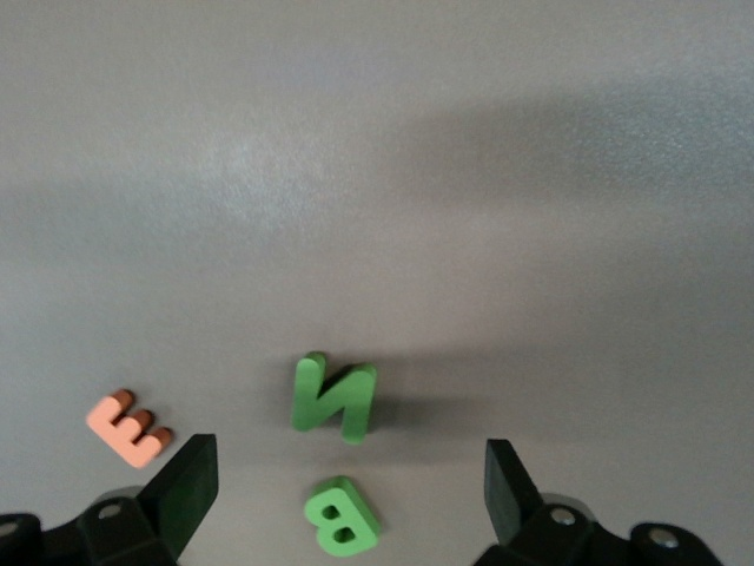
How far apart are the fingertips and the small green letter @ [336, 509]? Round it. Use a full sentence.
From the fingertips, the distance to the small green letter @ [336, 509] comes to 2 inches.

